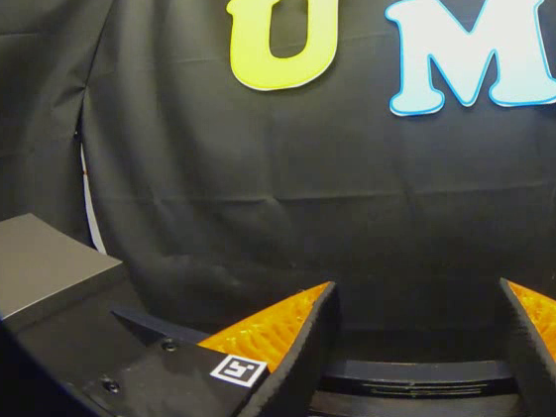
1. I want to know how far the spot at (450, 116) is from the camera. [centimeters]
51.7 cm
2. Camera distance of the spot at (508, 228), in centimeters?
51.0 cm
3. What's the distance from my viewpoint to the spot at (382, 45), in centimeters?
55.7 cm
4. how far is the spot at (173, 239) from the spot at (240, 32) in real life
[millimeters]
605 mm
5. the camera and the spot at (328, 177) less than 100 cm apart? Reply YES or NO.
YES
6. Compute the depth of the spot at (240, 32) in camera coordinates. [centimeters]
69.4 cm
